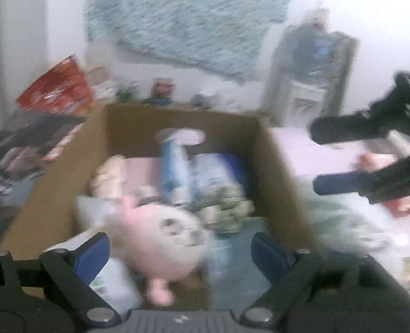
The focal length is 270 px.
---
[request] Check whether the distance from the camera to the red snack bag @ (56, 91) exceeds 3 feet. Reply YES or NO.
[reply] YES
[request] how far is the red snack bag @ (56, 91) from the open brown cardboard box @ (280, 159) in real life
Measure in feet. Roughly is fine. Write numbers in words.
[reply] Four feet
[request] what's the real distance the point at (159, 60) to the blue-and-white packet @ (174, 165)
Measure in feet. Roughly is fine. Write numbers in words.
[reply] Five feet
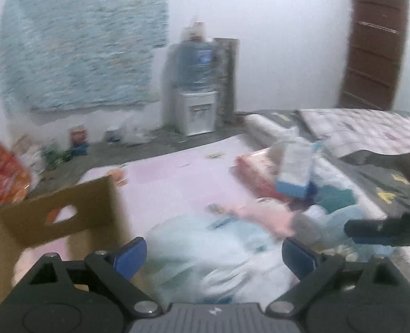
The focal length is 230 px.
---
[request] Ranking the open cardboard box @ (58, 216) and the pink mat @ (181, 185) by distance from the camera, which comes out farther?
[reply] The pink mat
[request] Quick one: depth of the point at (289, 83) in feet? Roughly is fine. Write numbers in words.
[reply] Seven feet
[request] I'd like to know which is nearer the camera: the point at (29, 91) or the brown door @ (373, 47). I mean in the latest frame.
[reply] The point at (29, 91)
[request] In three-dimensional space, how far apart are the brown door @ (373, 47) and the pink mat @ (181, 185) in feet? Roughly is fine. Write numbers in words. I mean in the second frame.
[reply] Nine feet
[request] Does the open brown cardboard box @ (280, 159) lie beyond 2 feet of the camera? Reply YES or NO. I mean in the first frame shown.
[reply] NO
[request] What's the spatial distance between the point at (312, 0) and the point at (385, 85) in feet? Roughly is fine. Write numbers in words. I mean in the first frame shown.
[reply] Three feet
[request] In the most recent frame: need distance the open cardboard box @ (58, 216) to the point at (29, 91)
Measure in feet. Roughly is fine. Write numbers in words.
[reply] Five feet
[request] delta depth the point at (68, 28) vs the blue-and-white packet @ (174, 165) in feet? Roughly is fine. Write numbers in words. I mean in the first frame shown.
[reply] Three feet
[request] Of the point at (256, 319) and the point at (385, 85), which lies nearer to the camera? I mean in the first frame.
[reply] The point at (256, 319)
